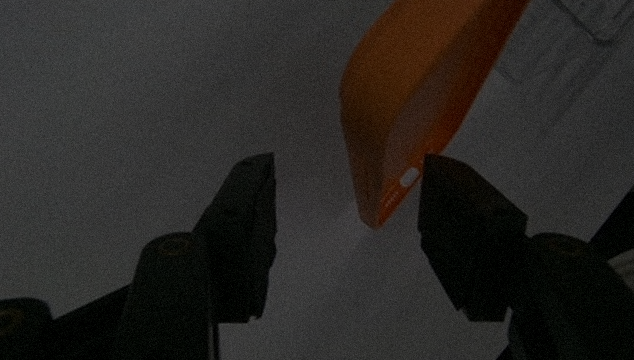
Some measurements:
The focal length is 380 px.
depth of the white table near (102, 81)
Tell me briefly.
Depth: 9.2 inches.

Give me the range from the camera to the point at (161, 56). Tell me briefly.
Approximately 9.4 inches.

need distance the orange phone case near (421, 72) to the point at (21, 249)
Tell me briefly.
approx 10.2 inches

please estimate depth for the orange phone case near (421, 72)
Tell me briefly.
About 2.2 inches from the camera.

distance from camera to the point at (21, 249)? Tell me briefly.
8.8 inches or so.

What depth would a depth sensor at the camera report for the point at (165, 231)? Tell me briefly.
Maybe 9.2 inches.

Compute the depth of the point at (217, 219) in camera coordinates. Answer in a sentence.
The camera is 3.0 inches from the point at (217, 219).

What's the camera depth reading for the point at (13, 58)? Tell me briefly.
About 9.0 inches.

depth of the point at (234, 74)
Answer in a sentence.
The point at (234, 74) sits about 9.6 inches away.

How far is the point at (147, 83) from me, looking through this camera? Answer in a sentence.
The point at (147, 83) sits about 9.3 inches away.

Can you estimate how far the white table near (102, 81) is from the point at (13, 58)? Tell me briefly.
Approximately 2.1 inches.

